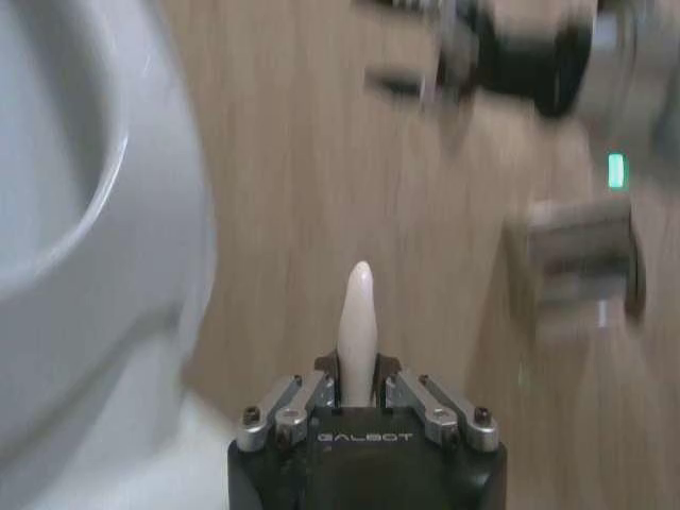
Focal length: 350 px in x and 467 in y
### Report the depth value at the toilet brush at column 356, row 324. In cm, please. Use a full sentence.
The toilet brush at column 356, row 324 lies at roughly 18.8cm from the camera.

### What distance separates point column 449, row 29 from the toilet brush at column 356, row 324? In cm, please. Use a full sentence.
Point column 449, row 29 and the toilet brush at column 356, row 324 are 20.1cm apart.

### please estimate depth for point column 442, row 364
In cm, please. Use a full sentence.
The estimated depth of point column 442, row 364 from the camera is 54.1cm.

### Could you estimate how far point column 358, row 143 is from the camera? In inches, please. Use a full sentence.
Point column 358, row 143 appears at a camera distance of 22.1in.

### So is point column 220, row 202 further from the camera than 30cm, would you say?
Yes

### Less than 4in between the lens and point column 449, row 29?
No

